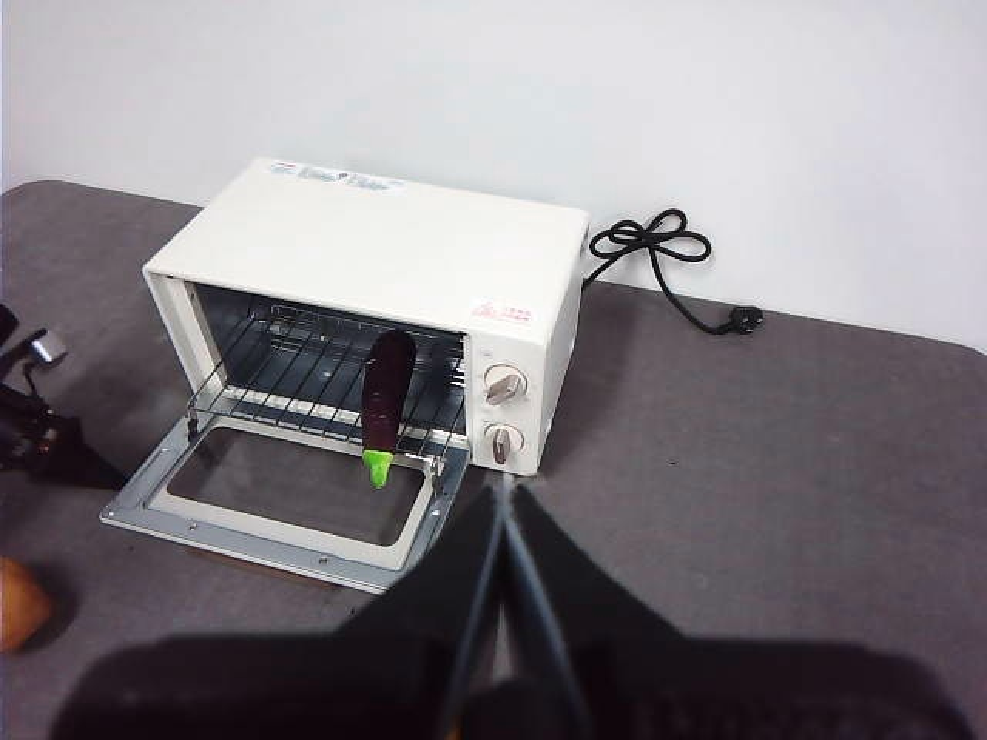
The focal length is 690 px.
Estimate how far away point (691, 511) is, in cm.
69.1
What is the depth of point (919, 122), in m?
0.727
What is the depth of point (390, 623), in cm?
8.0
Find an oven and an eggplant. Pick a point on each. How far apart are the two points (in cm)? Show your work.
Oven: pixel (386, 230), depth ≈ 65.8 cm
Eggplant: pixel (386, 392), depth ≈ 63.0 cm
Offset in the image plane ≈ 15.3 cm
Depth offset = 65.8 - 63.0 = 2.8 cm
Straight-line distance = √(offset in the image plane² + depth offset²) = √(15.3² + 2.8²) = 15.6 cm
